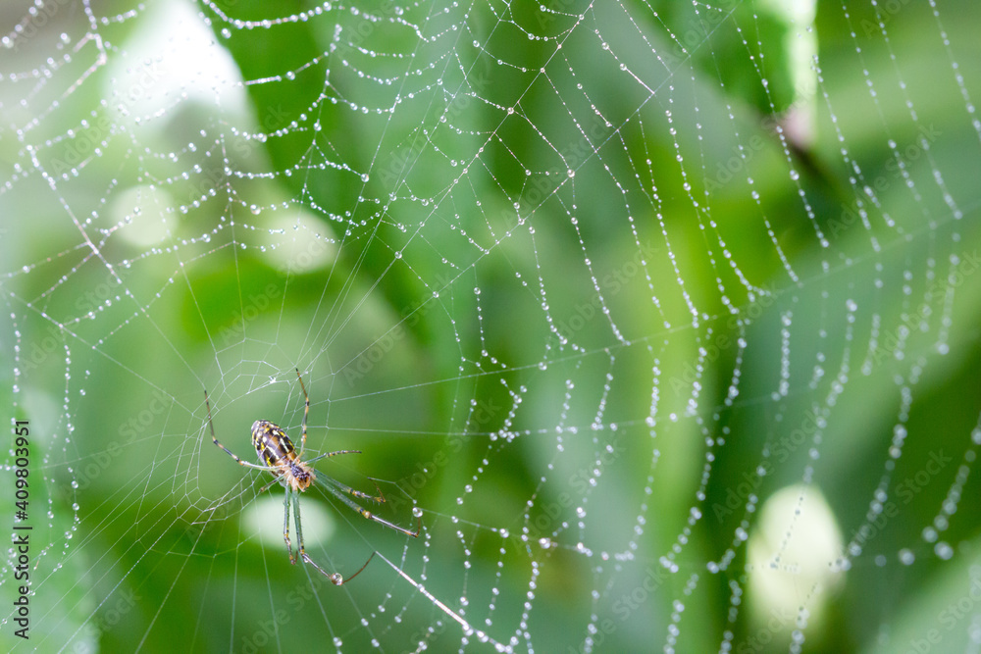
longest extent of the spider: 22 mm
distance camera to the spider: 78 mm
